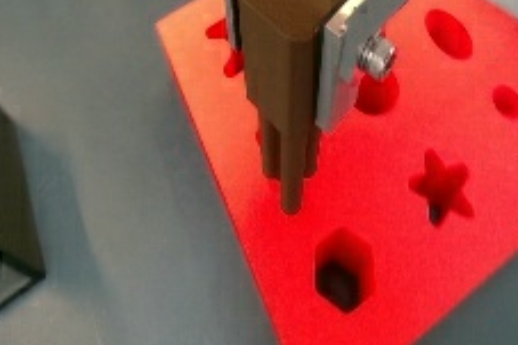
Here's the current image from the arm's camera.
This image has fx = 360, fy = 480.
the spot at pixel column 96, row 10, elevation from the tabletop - 0.0 centimetres
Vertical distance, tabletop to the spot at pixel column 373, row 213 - 4.9 centimetres
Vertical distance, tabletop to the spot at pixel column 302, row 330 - 5.0 centimetres
